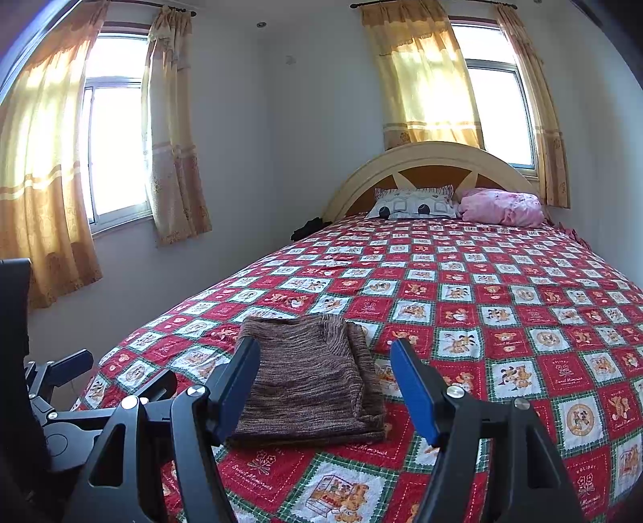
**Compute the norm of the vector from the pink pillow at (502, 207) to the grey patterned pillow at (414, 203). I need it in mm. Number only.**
582

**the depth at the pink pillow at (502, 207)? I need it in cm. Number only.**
112.7

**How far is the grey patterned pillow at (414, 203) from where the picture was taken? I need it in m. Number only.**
1.482

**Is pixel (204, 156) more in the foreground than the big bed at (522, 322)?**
No

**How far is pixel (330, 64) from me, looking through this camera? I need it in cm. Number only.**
160.1

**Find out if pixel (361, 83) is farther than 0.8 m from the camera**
Yes

